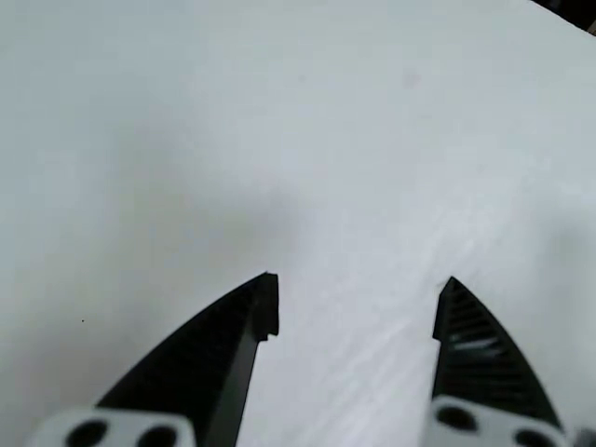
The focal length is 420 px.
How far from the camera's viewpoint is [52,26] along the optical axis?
0.897 ft

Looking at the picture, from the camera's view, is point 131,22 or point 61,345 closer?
point 61,345

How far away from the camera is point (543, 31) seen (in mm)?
332

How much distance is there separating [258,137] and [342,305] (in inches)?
4.46

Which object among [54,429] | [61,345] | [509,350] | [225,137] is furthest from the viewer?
[225,137]

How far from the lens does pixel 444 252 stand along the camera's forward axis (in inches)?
9.62

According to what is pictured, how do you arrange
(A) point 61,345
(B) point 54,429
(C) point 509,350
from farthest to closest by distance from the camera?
1. (A) point 61,345
2. (C) point 509,350
3. (B) point 54,429

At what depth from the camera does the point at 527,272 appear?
246 millimetres

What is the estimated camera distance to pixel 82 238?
0.22 meters

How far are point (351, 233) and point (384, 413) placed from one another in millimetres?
94

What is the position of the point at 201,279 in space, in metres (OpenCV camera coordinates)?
(-0.047, 0.031, 0.220)

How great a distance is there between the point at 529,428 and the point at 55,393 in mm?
193

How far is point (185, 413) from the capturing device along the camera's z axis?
0.08 m

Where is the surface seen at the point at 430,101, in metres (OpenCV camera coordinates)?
(0.095, -0.081, 0.289)

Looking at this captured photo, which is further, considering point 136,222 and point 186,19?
point 186,19

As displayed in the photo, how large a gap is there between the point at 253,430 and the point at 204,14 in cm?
26.2

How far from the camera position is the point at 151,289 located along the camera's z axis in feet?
0.70

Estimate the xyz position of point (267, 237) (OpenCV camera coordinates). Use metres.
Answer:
(-0.013, 0.010, 0.234)

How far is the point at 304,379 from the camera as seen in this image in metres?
0.21

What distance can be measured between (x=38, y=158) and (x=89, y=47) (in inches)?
3.33

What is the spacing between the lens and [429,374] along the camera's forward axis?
8.47 inches

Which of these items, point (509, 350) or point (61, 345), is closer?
point (509, 350)

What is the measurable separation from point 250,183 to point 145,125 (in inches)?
2.85
